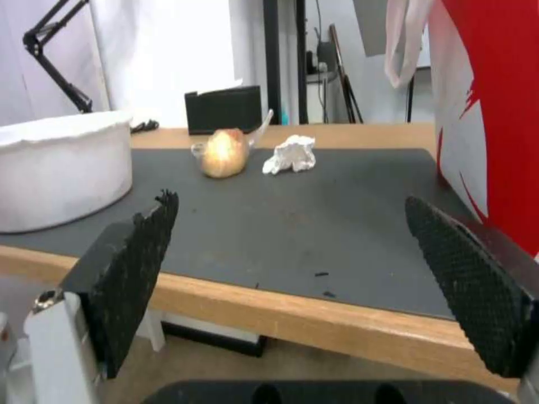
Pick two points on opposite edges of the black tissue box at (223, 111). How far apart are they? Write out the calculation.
Real size ~ 23.1 cm
Edge pixels: (187, 114), (260, 108)
Apparent size = sqrt((260 - 187)**2 + (114 - 108)**2) = 73 px
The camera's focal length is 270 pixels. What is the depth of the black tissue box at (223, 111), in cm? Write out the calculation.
Distance from the camera = focal length * real size / apparent size = 270 * 23.1 / 73 = 85.4 cm
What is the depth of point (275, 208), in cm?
36.7
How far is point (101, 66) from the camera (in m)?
1.034
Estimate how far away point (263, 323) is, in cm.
23.1
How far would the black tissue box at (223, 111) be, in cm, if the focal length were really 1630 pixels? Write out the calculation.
Distance from the camera = focal length * real size / apparent size = 1630 * 23.1 / 73 = 515.8 cm
